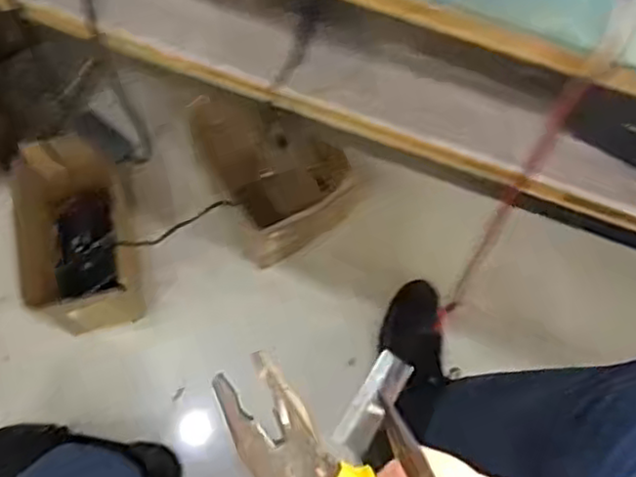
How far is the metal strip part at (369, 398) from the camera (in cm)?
26.4
